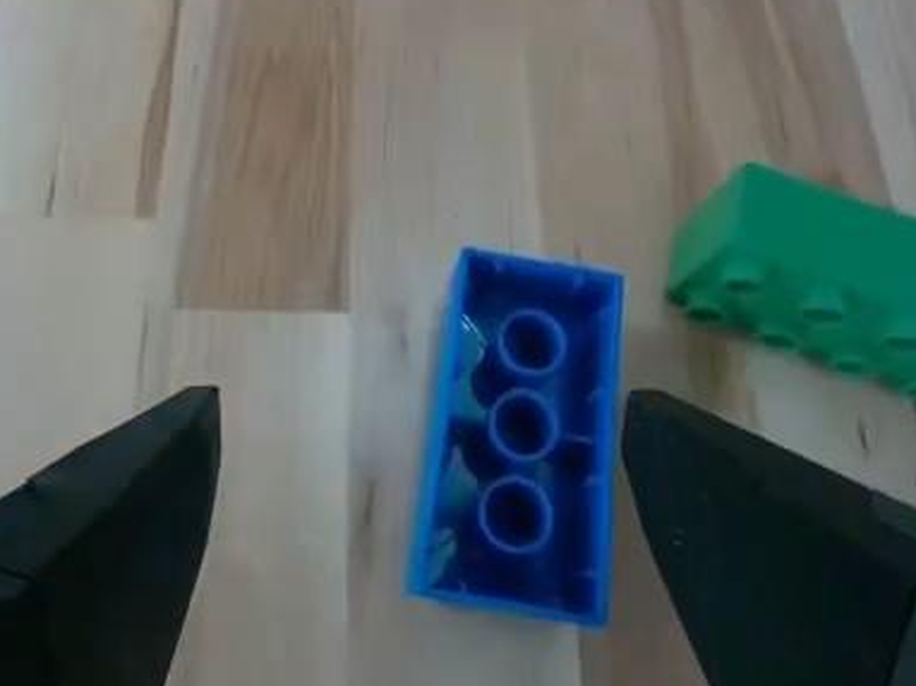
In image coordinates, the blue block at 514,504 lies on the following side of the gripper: right.
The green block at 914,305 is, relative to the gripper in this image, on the right.
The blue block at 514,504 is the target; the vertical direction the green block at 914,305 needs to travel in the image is down.
